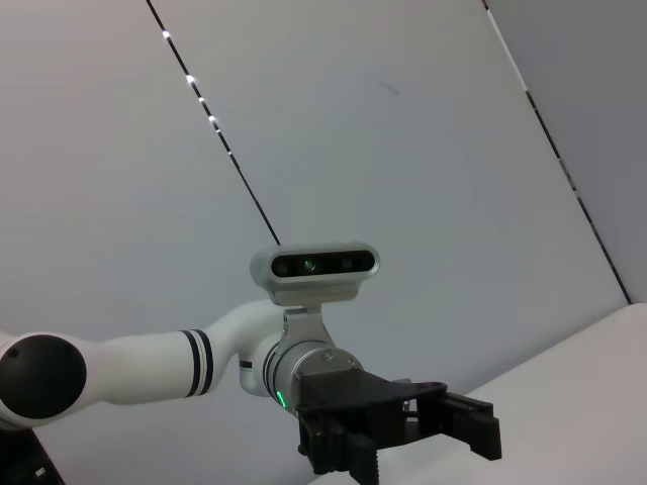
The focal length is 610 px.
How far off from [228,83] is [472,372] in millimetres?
518

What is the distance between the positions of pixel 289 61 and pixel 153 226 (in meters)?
0.27

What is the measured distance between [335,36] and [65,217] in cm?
40.7

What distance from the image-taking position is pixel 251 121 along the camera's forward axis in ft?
2.57

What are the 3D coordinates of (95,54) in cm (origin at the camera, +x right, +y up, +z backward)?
(-28.2, 22.9, -74.2)

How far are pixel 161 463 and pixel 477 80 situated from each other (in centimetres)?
65.0

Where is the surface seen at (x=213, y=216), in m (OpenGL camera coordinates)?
(-0.149, 0.035, -0.785)

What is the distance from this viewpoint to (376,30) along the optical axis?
802mm

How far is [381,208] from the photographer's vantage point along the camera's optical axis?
0.83m

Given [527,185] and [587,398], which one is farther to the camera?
[527,185]

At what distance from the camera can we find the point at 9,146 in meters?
0.73

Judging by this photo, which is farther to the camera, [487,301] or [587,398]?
[487,301]

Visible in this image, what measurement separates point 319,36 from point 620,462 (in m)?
0.59

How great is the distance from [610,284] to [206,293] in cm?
57.3

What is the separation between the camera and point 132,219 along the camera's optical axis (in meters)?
0.77

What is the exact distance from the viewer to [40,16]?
2.381 feet

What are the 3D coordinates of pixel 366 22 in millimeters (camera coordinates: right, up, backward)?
(47, 288, -799)

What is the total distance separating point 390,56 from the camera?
808mm

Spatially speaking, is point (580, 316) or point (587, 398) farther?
point (580, 316)

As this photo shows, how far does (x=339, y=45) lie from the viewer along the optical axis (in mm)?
795

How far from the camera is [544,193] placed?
86.6 cm
